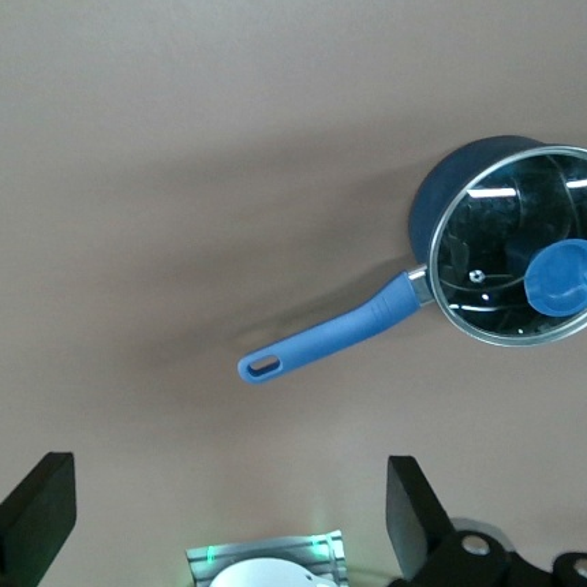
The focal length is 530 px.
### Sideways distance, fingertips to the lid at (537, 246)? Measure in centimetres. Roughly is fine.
From here, 21 cm to the right.

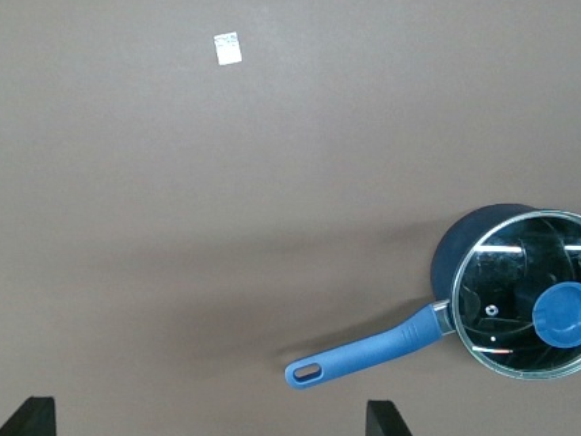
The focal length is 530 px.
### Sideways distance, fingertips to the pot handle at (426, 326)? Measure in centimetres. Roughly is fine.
From here, 19 cm to the right.

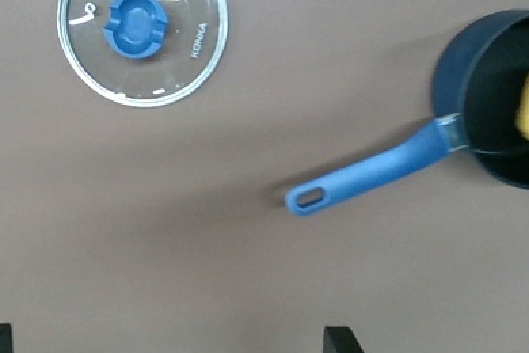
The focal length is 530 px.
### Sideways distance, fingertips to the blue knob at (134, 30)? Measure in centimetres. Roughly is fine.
From here, 5 cm to the left.

